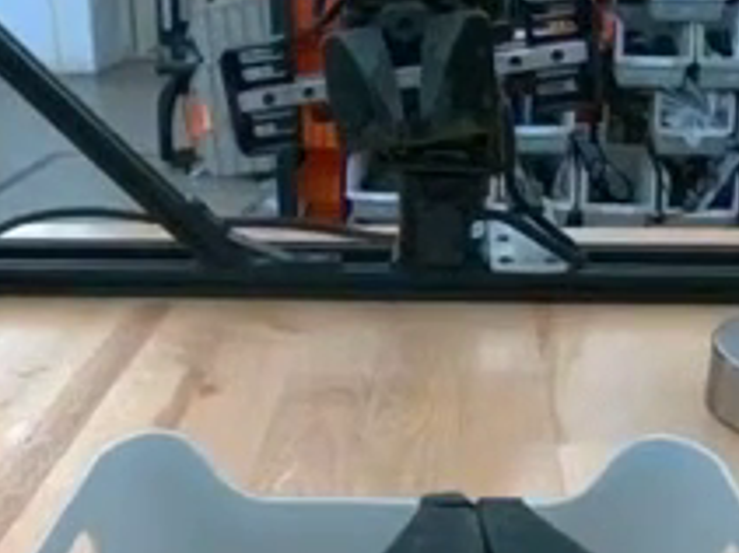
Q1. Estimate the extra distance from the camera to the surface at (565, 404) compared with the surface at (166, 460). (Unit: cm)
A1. Around 19.7 centimetres

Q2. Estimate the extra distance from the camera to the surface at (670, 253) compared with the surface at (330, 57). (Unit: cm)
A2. Around 16.3 centimetres

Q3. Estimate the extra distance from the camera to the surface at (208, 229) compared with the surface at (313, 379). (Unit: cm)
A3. Around 12.6 centimetres

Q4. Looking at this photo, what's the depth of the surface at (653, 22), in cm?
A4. Around 189.8 centimetres

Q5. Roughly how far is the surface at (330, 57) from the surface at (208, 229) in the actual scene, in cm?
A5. Around 19.2 centimetres

